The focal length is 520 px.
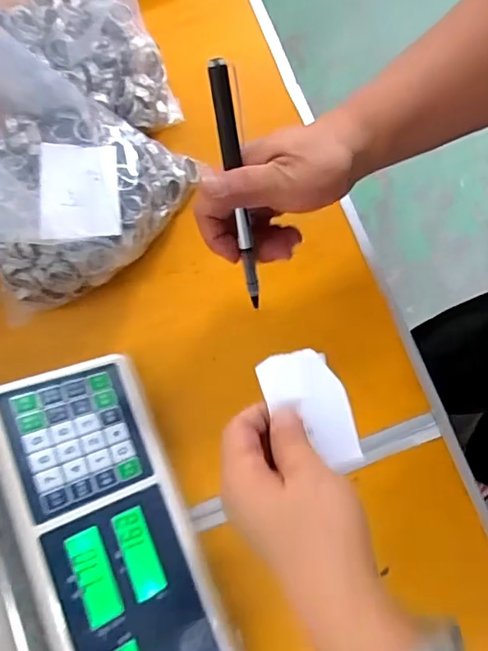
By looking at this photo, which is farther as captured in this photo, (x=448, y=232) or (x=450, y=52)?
(x=448, y=232)

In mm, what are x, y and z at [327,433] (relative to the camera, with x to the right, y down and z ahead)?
(50, 64, 307)

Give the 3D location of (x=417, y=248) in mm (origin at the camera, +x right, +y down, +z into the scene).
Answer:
(399, -176, 1184)

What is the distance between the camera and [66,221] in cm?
36.0

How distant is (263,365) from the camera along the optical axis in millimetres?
311

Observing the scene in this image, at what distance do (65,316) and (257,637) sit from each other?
29.7cm

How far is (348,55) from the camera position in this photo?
1243 mm

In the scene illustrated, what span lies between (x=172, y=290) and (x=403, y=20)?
1.202m

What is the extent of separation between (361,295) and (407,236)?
813mm

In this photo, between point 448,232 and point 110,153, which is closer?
point 110,153

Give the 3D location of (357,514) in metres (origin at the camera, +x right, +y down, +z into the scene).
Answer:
(0.054, 0.089, 0.243)

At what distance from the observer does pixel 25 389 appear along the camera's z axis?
344 mm

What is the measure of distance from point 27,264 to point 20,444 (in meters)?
0.135

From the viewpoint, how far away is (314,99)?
126.1cm

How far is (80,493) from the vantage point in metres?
0.339

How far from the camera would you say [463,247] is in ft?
3.877

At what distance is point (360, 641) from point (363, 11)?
136.3cm

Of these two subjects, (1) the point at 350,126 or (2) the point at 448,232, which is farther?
(2) the point at 448,232

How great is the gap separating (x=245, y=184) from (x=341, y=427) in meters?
0.153

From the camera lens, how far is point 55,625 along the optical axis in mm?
301

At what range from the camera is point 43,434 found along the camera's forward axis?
33.9 cm

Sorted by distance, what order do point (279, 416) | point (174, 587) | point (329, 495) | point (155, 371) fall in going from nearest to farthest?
point (329, 495)
point (279, 416)
point (174, 587)
point (155, 371)

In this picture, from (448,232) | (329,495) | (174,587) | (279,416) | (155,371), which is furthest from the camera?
(448,232)
